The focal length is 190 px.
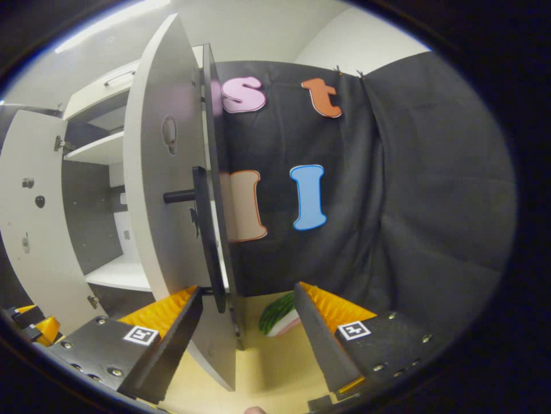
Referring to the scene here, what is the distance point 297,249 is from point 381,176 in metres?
0.60

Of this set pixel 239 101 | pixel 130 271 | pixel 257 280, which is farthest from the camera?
pixel 257 280

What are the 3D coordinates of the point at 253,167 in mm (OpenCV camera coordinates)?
(-84, -184, 723)

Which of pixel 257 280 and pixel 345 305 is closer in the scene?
pixel 345 305

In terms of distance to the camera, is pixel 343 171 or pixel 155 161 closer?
pixel 155 161

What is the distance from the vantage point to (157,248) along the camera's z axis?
98 millimetres

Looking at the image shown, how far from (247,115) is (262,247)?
2.147ft

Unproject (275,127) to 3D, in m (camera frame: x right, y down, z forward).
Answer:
(0.014, -0.382, 0.712)

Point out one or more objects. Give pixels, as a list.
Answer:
- dark handle (205, 229)
- counter (272, 374)

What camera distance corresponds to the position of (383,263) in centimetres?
88.2

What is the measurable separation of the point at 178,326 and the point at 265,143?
0.75 m

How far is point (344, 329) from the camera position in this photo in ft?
0.22

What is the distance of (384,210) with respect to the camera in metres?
0.85

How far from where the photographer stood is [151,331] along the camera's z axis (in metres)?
0.05

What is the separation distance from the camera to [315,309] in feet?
0.32

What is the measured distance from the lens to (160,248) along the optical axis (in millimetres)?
102

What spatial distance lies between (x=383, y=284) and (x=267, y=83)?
1360 mm

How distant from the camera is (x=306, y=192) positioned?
2.561 ft
